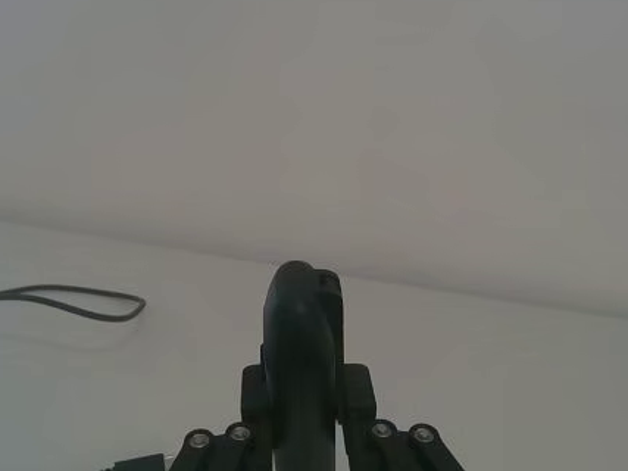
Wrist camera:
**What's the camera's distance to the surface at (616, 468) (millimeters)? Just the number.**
335

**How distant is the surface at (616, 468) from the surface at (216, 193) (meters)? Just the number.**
0.425

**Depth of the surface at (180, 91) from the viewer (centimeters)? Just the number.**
57.8

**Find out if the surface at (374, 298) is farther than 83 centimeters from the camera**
no

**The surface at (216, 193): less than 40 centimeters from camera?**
no

